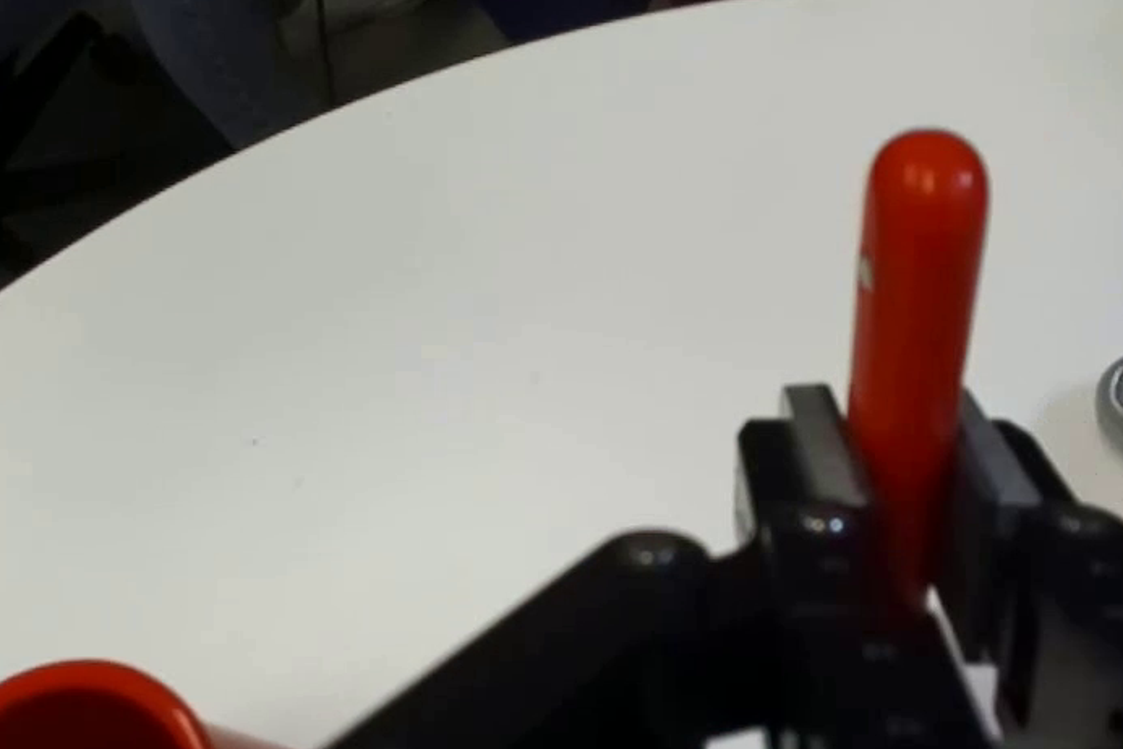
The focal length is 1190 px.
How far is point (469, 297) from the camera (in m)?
0.36
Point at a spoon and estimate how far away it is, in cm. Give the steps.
Position in the image: (921, 237)
Endpoints: (853, 354), (964, 367)
Span in the image = sqrt((964 - 853)^2 + (367 - 354)^2) = 112 px
Real span ≈ 1.3 cm
Distance from the camera = focal length * real span / span in the image = 1190 * 1.3 / 112 = 13.8 cm
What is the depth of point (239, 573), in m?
0.34
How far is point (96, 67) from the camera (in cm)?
174.4
